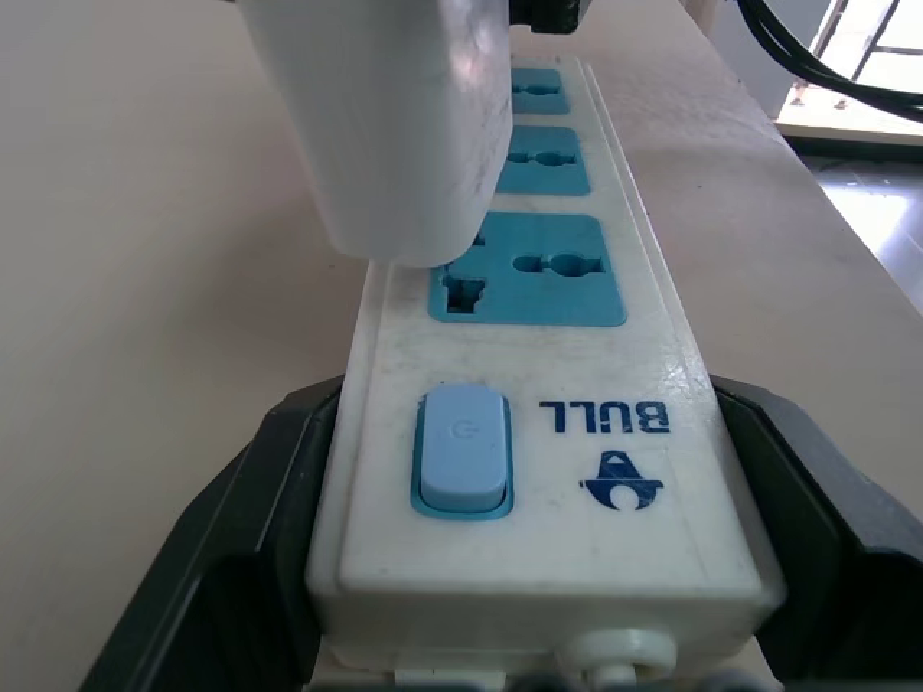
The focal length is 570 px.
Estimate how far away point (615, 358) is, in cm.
9.0
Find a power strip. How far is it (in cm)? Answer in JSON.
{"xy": [623, 562], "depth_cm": 6.5}
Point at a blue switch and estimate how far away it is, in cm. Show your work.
Position in the image: (463, 460)
Opposite edges: (416, 452), (509, 452)
Size in pixels = 509 - 416 = 93 px
True size: about 1.2 cm
Depth = focal length * true size / size in pixels = 570 * 1.2 / 93 = 7.4 cm
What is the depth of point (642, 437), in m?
0.08
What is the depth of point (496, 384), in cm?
8.5
